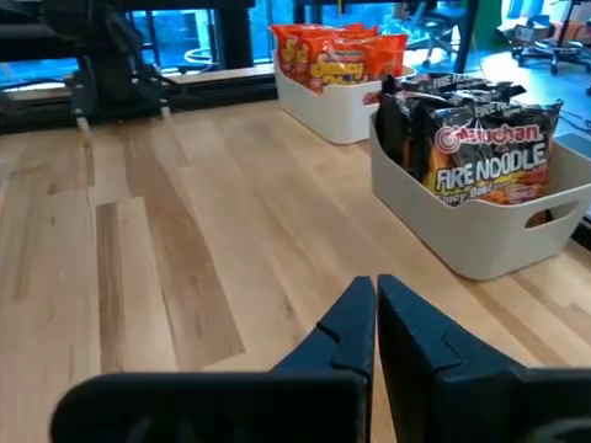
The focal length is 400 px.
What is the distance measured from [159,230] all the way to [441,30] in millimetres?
4016

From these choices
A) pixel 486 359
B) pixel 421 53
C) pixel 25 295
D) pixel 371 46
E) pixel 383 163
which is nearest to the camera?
pixel 486 359

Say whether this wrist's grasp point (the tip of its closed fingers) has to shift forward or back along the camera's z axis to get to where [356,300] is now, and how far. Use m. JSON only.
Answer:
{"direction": "back", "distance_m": 0.023}

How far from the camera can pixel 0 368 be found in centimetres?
27.5

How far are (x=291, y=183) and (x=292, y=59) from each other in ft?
0.702

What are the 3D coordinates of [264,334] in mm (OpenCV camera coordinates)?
(-22, 81, 289)

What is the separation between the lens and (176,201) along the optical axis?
0.430 meters

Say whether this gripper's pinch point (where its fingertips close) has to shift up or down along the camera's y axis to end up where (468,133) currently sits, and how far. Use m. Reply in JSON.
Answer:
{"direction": "up", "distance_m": 0.096}

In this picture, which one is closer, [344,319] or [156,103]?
[344,319]

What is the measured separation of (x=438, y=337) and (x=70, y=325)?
303mm

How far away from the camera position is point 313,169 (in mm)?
480

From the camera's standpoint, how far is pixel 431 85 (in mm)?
382

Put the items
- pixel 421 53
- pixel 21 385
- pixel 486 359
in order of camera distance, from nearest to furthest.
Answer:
pixel 486 359 → pixel 21 385 → pixel 421 53

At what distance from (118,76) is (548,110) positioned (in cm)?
53.7

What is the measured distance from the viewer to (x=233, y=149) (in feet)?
1.720

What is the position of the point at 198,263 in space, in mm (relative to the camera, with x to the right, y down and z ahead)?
(-81, 36, 350)

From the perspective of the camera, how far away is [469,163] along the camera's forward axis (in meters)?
0.336

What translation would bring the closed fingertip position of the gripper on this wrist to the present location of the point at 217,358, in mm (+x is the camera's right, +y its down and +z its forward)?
(-74, 73, 167)

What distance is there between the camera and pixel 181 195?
439 millimetres

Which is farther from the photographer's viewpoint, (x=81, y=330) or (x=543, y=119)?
(x=543, y=119)

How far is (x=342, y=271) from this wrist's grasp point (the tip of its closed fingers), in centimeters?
23.2

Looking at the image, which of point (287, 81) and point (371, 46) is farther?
point (287, 81)

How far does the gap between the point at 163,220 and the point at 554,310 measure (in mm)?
356

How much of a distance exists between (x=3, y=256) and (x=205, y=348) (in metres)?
0.212

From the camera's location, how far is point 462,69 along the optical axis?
327.3 centimetres

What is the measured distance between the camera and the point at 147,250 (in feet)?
1.205

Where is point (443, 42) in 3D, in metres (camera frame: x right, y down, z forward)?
(1.395, -1.684, 3.604)
